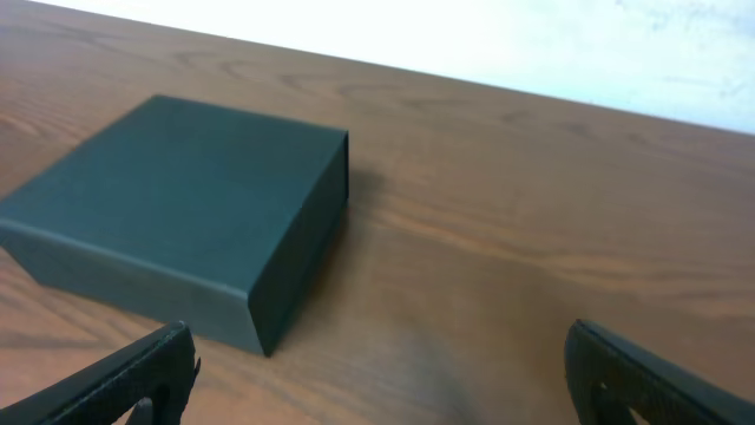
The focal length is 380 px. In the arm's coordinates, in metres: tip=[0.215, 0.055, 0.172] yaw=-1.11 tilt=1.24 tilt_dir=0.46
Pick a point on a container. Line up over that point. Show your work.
Container: at (177, 224)
Where the gripper would land: below the picture
Offset right in the picture ~ -0.131 m
Offset up in the picture ~ 0.132 m
Picture right, in the arm's axes = (cos(yaw), sin(yaw)) = (cos(-1.11), sin(-1.11)) = (0.445, -0.896)
Picture up, in the arm's axes = (-sin(yaw), cos(yaw)) = (0.896, 0.445)
Move = offset right * picture right + offset up * picture up = -0.131 * (0.445, -0.896) + 0.132 * (0.896, 0.445) = (0.060, 0.176) m
New position = tip + move = (0.215, 0.055) + (0.060, 0.176) = (0.275, 0.231) m
Distance to move = sqrt(0.060**2 + 0.176**2) = 0.186 m
Lined up before the move (within 0.02 m)? 0.186 >= 0.02, so no
